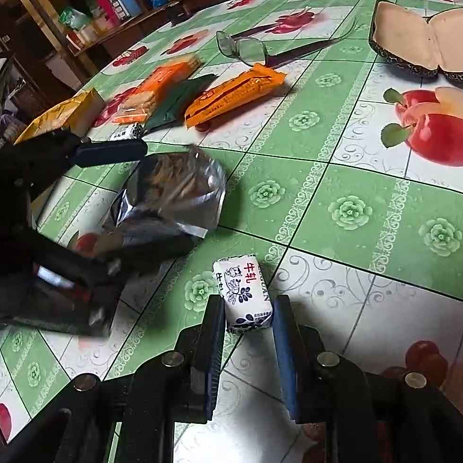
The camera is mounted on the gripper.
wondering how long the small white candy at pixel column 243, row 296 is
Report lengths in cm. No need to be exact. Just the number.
3

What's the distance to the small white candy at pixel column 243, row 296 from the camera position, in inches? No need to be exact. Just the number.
5

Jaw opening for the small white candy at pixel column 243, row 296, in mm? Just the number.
19

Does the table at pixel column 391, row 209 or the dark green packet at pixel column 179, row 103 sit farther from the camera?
dark green packet

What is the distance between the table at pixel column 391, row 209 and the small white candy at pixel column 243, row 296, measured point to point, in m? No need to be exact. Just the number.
0.09

